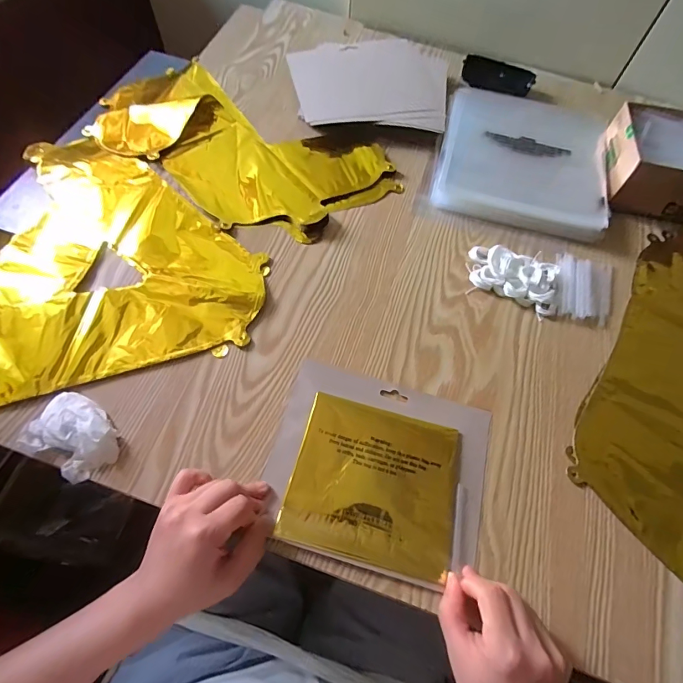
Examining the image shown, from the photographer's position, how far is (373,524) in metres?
0.345

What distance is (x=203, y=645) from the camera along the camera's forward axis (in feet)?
1.408

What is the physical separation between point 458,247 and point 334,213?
0.159 m

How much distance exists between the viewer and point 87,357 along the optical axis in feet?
1.329

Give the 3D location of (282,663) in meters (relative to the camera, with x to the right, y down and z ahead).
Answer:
(-0.063, 0.342, 0.432)

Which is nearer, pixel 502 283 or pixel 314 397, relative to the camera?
pixel 314 397

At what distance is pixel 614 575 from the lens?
34.4 centimetres

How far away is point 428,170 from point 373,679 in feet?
2.008

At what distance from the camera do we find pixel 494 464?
0.380m

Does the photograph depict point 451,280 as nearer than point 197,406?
No

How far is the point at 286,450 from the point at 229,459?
0.052 meters

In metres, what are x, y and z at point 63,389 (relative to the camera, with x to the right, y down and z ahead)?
(-0.262, 0.046, 0.384)

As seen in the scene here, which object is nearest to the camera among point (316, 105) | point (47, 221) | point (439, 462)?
point (439, 462)

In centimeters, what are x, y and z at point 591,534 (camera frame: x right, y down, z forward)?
(22.1, 17.0, 35.8)

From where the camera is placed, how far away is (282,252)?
48.2cm

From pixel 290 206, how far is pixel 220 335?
0.629ft

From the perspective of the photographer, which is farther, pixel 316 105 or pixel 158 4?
pixel 158 4

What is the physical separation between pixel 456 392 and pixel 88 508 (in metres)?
0.794

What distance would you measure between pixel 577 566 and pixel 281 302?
0.370 meters

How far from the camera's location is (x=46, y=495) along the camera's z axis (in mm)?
779

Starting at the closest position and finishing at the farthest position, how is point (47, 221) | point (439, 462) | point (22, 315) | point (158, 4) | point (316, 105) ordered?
point (439, 462)
point (22, 315)
point (47, 221)
point (316, 105)
point (158, 4)

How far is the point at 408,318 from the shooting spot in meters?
0.449

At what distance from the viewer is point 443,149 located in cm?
55.5
